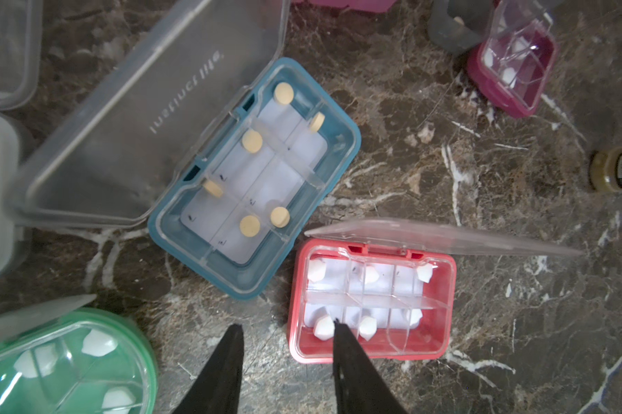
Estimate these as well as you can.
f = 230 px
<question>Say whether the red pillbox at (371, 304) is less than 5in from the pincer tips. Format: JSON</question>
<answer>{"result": true}</answer>
